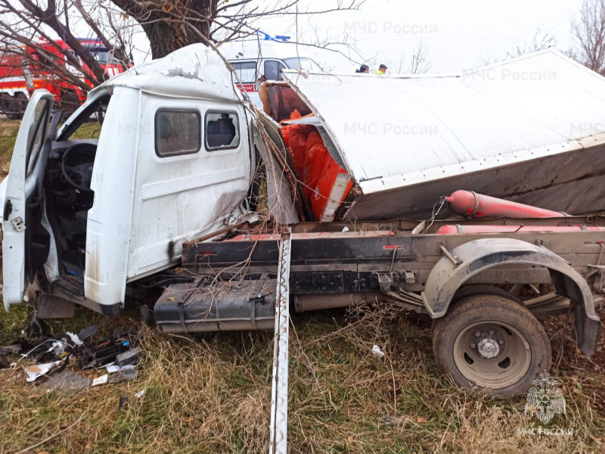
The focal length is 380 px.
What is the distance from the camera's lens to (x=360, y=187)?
10.3ft

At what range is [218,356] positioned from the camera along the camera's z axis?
3.17 metres

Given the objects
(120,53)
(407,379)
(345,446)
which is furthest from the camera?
(120,53)

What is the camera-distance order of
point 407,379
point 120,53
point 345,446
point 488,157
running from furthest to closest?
point 120,53
point 488,157
point 407,379
point 345,446

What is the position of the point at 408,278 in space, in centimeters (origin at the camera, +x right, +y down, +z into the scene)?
(83, 40, 297)

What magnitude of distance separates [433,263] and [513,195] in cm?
159

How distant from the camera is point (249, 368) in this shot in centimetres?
308

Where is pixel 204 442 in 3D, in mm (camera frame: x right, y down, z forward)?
(-632, 1388, 2438)

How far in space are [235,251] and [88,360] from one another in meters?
1.51

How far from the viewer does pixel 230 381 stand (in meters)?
2.96

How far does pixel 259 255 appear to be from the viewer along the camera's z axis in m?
3.21

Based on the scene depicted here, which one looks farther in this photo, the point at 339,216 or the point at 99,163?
the point at 339,216

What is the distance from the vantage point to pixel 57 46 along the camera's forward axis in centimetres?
519

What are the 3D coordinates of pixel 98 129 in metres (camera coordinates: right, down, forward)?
(-2.34, -1.12, 4.34)

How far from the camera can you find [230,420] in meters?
2.58

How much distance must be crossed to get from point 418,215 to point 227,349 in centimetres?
226

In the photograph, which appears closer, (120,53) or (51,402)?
(51,402)

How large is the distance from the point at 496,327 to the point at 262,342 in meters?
1.89

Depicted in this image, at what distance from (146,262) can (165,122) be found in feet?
3.71

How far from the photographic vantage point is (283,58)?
10766 millimetres

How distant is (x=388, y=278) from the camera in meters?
2.98

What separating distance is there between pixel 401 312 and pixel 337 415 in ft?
4.09
